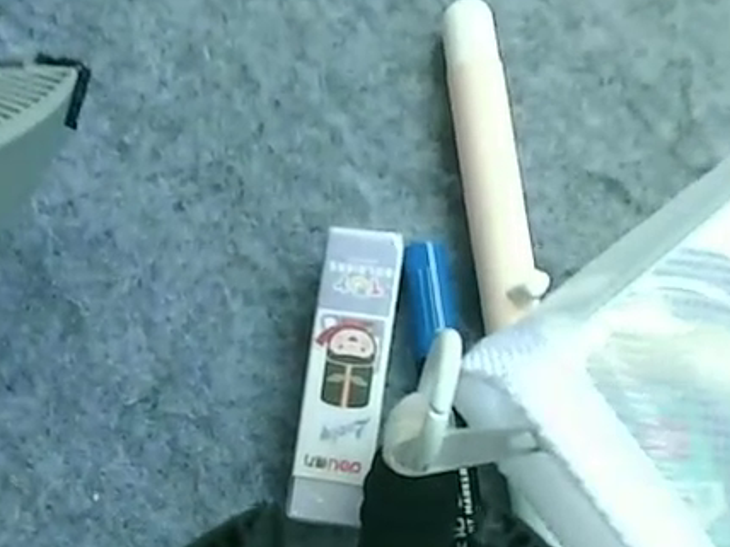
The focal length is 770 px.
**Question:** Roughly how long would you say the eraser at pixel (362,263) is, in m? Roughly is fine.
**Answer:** 0.06m.

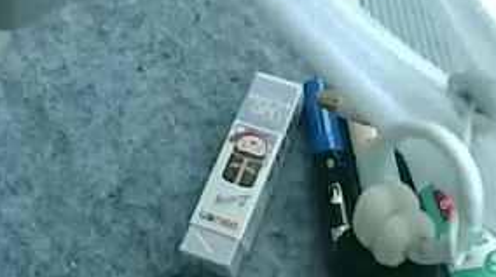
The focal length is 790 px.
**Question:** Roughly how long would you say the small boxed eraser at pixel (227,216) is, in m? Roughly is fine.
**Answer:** 0.06m.

